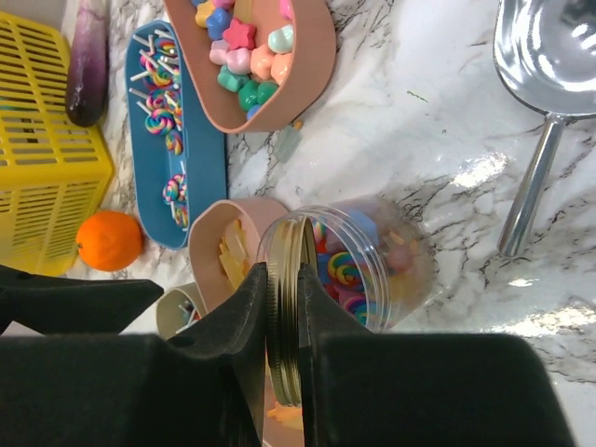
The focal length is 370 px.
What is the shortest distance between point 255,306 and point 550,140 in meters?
0.13

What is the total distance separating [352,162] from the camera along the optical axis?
9.25 inches

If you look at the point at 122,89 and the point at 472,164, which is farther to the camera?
the point at 122,89

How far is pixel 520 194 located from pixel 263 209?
159 millimetres

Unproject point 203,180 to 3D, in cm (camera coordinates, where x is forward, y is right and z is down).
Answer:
(30.2, -8.0, -3.7)

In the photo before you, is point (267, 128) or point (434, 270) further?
point (267, 128)

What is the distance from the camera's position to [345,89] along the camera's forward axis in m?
0.23

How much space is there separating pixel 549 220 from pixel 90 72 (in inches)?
19.77

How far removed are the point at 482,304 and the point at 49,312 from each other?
0.25 meters

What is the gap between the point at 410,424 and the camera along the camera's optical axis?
30 mm

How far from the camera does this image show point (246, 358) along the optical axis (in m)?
0.07

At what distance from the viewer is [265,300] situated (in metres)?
0.12

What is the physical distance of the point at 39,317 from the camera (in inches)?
8.55

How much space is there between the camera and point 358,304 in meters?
0.19

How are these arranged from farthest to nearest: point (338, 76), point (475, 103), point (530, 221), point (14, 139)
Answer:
point (14, 139) → point (338, 76) → point (475, 103) → point (530, 221)

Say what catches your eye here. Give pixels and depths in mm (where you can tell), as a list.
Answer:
- metal scoop (549, 56): 137 mm
- clear jar (382, 265)
- gold lid (285, 317): 125 mm

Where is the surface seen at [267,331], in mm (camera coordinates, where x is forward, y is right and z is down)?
(121, -11, 35)

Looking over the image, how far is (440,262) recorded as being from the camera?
0.675 feet
